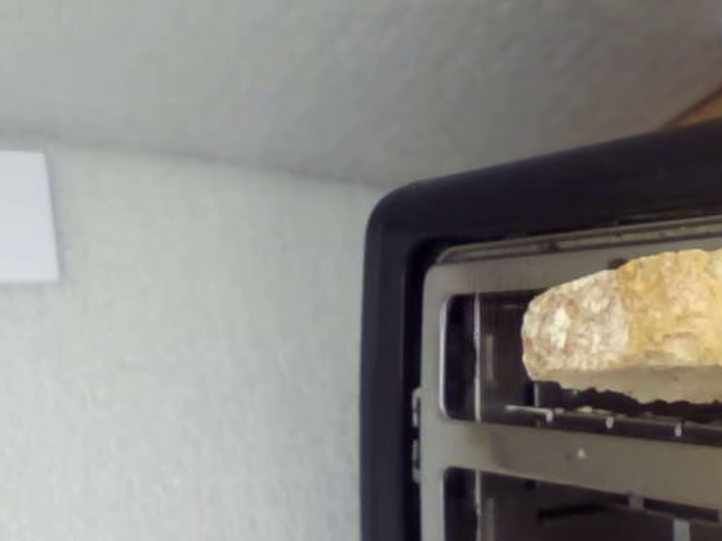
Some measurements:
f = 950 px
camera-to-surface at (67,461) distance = 490 mm
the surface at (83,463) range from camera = 494 mm
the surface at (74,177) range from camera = 562 mm
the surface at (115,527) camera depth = 488 mm
